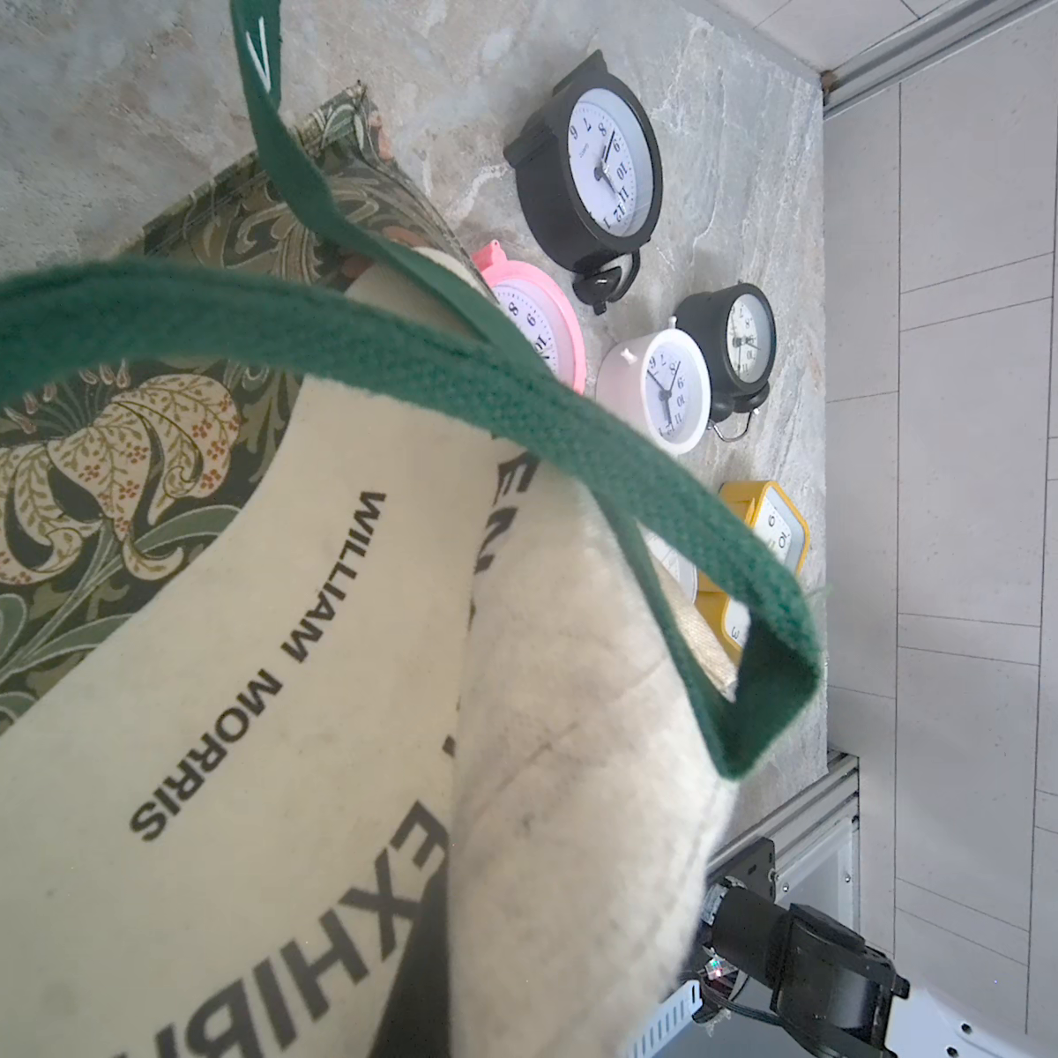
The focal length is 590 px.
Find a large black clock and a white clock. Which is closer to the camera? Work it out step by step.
Large black clock: at (584, 160), depth ≈ 40.2 cm
White clock: at (655, 383), depth ≈ 45.8 cm
Depths: 40.2 < 45.8
Closer: large black clock
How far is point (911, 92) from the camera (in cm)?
58.9
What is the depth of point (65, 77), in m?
0.252
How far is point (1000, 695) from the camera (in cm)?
59.7
